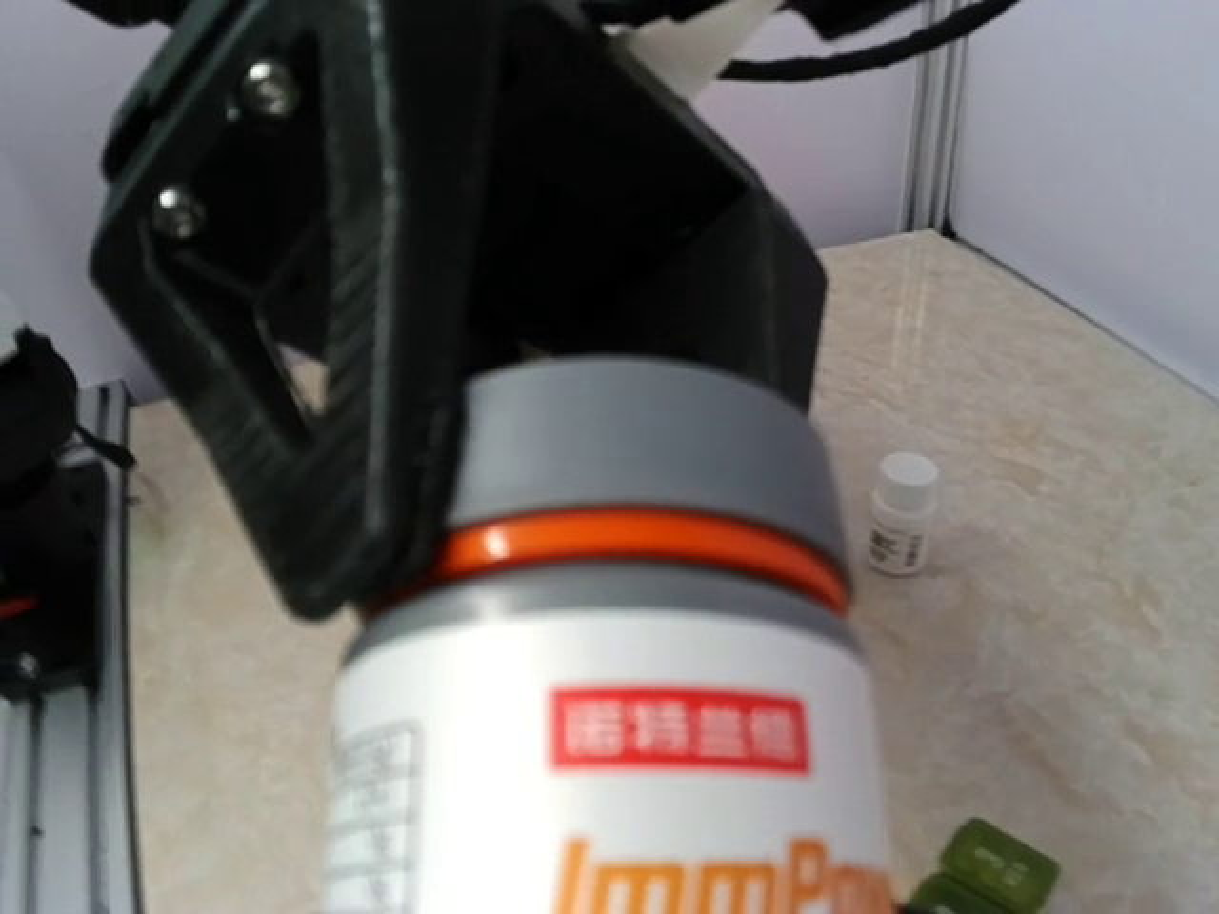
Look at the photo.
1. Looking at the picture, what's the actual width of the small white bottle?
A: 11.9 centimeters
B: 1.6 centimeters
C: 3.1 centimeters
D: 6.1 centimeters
C
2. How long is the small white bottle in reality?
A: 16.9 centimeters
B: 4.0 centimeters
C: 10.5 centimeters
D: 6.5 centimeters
D
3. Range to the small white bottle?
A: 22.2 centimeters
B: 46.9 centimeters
B
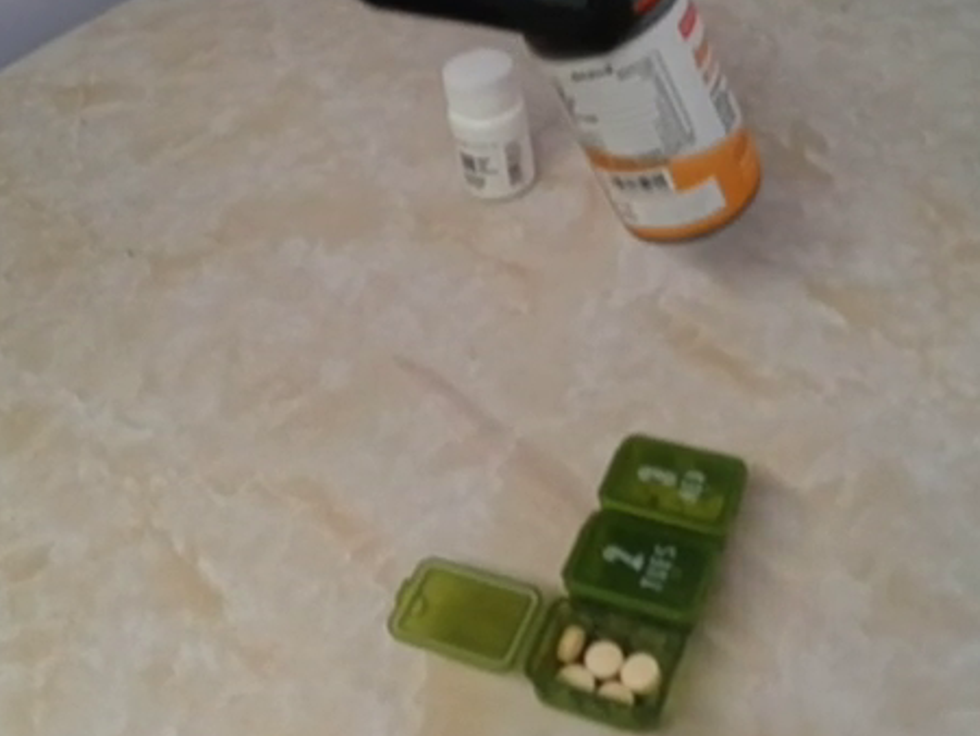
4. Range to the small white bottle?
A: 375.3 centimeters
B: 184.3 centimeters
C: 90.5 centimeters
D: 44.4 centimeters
D
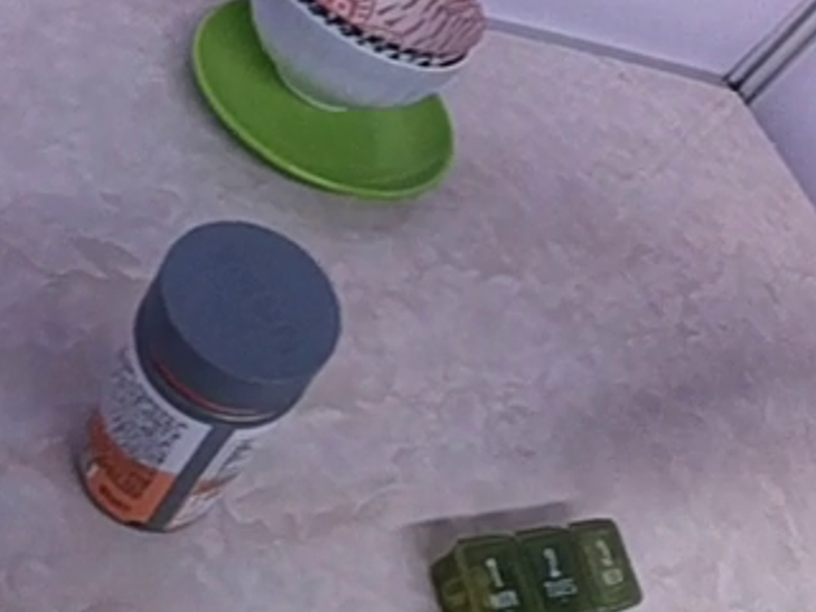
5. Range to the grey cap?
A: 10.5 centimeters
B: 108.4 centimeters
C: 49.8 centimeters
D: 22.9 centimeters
D
